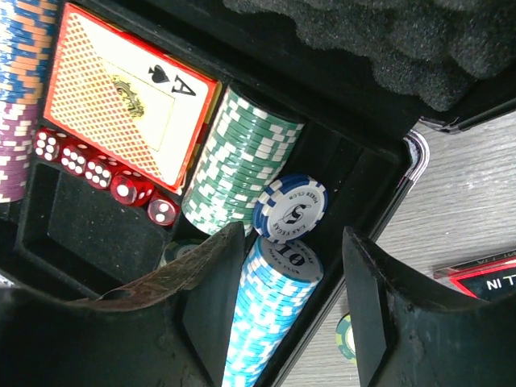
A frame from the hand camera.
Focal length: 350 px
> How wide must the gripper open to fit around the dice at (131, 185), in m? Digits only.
0.023
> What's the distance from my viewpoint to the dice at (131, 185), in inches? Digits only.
7.8
